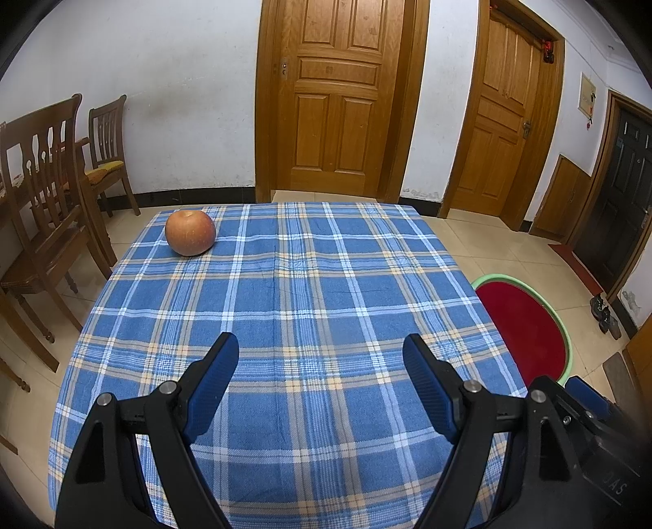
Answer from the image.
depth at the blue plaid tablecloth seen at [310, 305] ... 284 millimeters
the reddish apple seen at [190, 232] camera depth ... 304 millimeters
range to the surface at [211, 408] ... 74 millimeters
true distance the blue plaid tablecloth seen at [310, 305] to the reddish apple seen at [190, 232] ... 190 millimeters
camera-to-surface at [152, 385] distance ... 184 millimeters
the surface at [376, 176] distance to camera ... 1756 millimeters
